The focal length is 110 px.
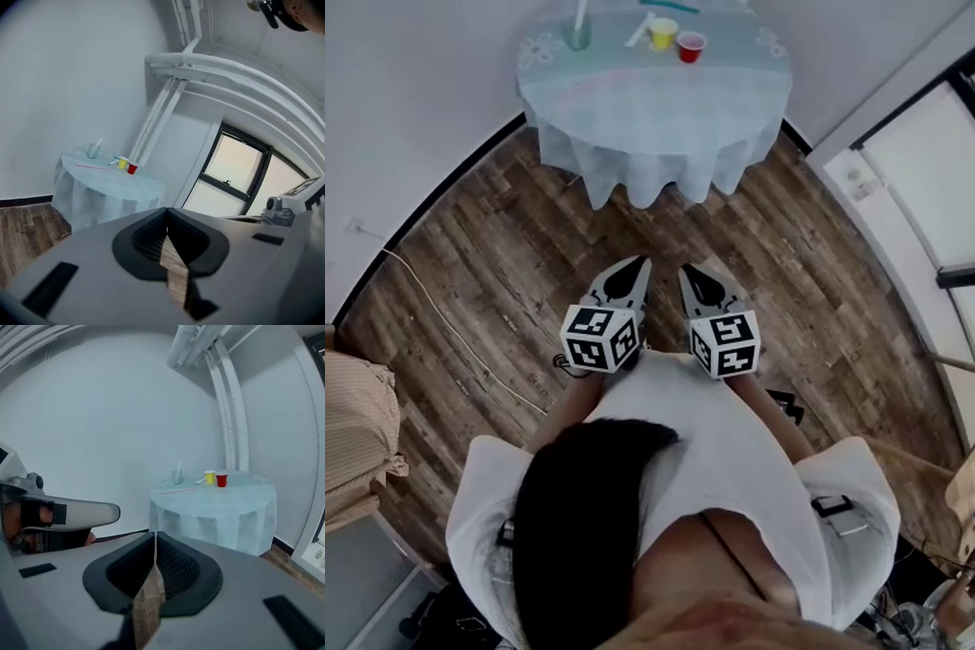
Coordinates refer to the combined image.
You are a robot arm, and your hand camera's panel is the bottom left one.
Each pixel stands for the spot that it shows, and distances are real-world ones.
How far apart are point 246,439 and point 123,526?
60.22 inches

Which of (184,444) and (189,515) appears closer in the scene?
(189,515)

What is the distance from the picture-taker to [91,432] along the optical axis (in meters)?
0.944

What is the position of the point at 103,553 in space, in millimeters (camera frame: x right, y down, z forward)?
(-36, 43, 61)

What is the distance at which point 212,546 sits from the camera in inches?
3.00

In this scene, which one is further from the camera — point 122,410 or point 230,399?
point 122,410

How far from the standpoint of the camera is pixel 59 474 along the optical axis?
97.6 cm

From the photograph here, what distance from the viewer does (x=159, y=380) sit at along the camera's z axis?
3.030 ft

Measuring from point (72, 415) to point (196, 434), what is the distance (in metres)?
1.388

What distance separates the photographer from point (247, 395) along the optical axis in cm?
69.4

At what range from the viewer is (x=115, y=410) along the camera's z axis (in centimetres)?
93.5

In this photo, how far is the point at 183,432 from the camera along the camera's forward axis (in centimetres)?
113.3

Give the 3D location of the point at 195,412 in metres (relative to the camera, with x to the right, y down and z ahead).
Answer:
(0.391, -0.839, 1.096)

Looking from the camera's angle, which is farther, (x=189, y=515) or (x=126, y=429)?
(x=126, y=429)

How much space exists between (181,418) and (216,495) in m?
0.960

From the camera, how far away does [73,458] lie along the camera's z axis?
96.9 centimetres

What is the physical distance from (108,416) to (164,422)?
0.584 m

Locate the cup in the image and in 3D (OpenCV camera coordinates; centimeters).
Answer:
(178,473), at (11.6, -9.9, 78.7)
